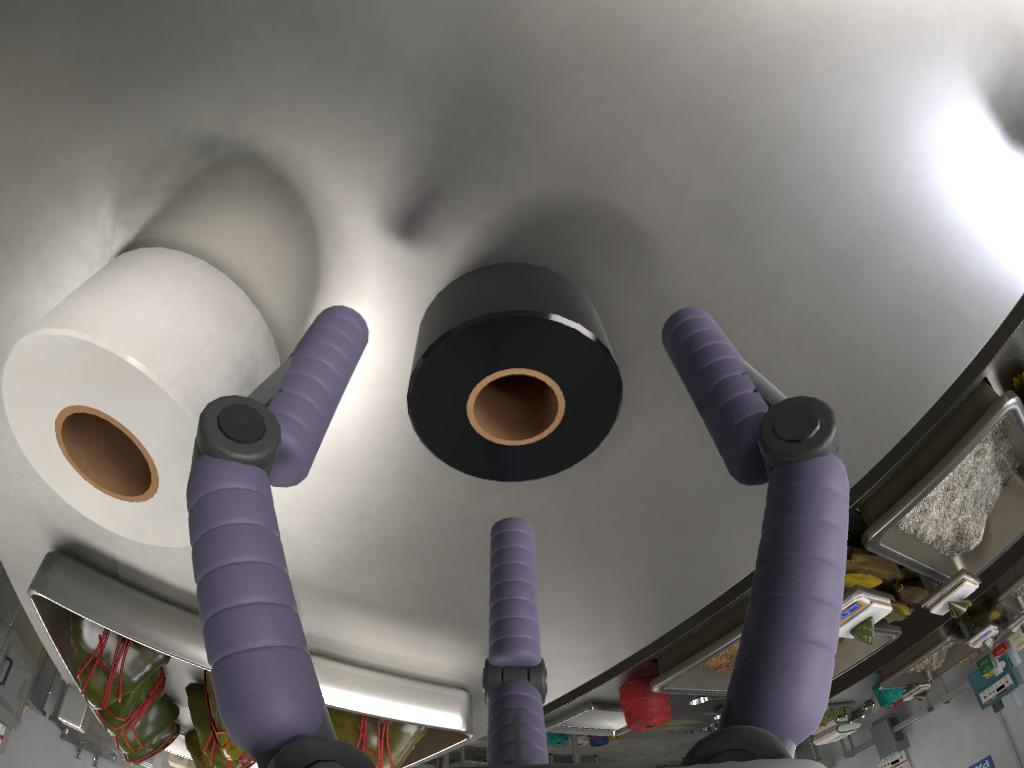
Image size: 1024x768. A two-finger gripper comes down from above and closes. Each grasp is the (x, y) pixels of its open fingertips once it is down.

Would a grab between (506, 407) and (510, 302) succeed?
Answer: No

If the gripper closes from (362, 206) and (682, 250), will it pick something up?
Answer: No

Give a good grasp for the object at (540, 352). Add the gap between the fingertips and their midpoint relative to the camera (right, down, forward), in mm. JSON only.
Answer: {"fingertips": [[383, 371], [643, 345]], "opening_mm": 77, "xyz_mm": [0, -7, 151]}

